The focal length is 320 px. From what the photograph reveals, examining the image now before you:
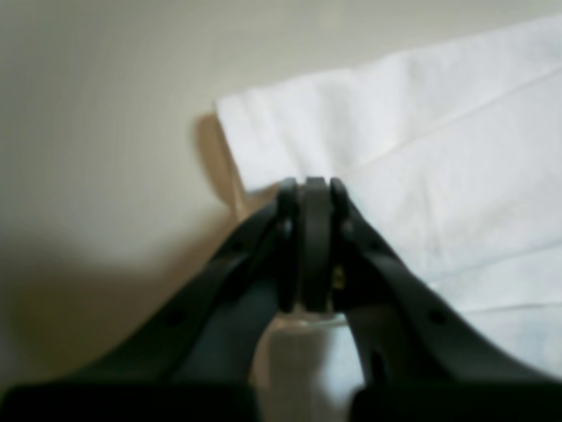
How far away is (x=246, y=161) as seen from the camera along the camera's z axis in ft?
0.452

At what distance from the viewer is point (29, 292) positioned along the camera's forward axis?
6.61 inches

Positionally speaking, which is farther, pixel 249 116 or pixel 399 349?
pixel 249 116

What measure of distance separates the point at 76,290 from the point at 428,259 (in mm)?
165

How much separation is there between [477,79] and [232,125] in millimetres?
109

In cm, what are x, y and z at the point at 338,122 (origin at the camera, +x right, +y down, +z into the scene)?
(2.5, -3.9, 13.7)

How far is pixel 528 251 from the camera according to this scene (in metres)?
0.128

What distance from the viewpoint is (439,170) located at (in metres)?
0.135

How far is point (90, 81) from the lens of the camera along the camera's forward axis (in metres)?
0.151

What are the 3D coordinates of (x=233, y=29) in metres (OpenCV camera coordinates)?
(-0.020, -0.077, 0.137)

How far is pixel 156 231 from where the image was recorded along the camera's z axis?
149mm

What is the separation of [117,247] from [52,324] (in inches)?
2.18

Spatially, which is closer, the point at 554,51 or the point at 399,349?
the point at 399,349

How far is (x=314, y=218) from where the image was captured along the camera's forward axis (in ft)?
0.316

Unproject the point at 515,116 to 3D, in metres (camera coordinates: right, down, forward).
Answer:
(0.104, -0.042, 0.132)

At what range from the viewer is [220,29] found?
0.138 meters

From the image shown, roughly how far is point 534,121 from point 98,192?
7.83 inches

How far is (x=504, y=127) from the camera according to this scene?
0.133 metres

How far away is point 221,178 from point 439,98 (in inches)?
4.02

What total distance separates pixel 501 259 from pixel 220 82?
0.472 ft
